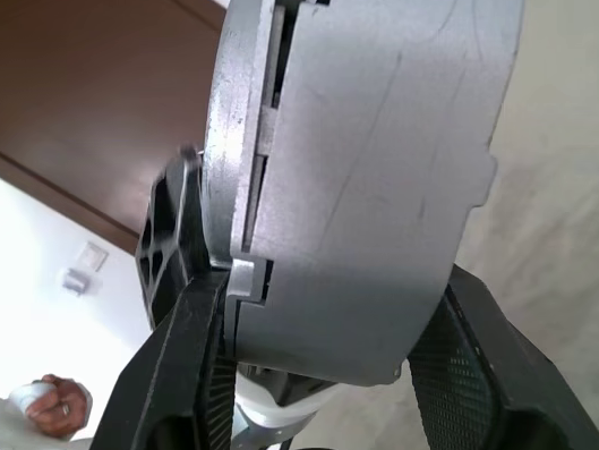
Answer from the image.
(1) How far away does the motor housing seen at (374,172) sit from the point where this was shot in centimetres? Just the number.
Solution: 6.2
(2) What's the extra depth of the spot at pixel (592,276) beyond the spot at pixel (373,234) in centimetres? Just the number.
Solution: 16.9
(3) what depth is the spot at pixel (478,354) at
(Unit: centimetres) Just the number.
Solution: 6.5
